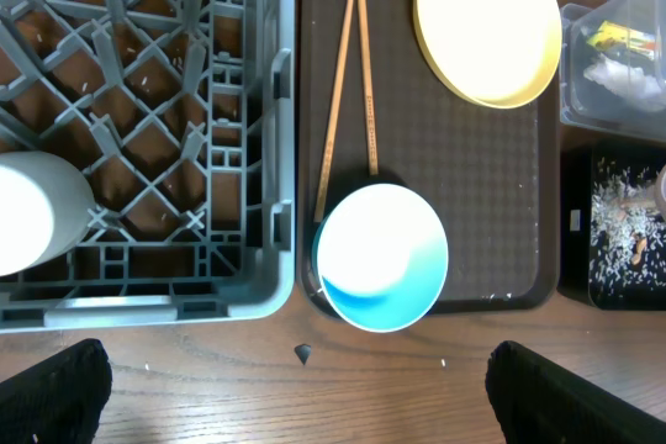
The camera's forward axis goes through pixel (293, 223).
(1) In the camera frame (x right, y down, z forward), what are the coordinates of the white cup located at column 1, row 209 if the origin is placed at the point where the gripper's fingertips meet? Use inches.
Solution: [-5.5, -1.6, 3.8]
